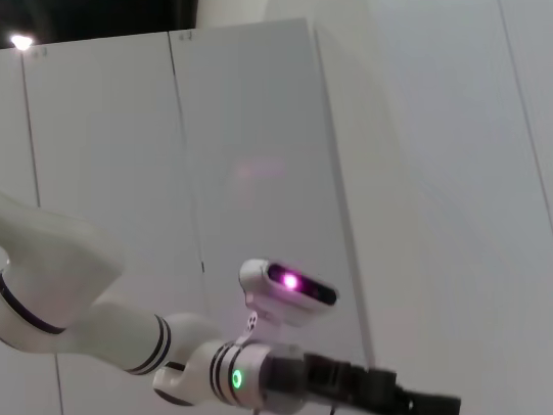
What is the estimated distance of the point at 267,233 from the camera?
1458 mm

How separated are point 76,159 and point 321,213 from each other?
1.940ft

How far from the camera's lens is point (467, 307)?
895mm

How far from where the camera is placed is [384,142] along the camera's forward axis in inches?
45.92

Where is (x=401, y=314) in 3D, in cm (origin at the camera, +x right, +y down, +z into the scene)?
(23.9, 20.5, 118.5)

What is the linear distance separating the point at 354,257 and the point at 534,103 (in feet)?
2.610

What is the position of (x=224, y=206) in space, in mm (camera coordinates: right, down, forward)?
(-123, -1, 1463)

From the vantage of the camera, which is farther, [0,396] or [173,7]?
[173,7]

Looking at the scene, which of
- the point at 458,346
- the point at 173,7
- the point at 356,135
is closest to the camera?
the point at 458,346

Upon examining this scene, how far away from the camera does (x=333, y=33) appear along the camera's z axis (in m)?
1.345

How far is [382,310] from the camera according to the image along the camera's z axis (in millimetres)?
1284

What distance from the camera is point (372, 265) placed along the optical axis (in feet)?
4.305

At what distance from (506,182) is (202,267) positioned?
0.854m

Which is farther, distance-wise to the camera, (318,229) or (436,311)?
(318,229)

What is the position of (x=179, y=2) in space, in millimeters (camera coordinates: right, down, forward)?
(-481, -1019, 3082)

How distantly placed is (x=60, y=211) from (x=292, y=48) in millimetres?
671

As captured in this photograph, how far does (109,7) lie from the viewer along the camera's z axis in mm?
3539

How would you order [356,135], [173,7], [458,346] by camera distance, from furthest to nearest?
[173,7]
[356,135]
[458,346]

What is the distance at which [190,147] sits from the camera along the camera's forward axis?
4.835 feet

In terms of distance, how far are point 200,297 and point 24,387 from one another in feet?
1.427

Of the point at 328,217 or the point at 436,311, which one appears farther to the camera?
the point at 328,217

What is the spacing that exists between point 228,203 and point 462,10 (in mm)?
797

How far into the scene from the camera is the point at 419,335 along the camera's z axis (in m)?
1.101
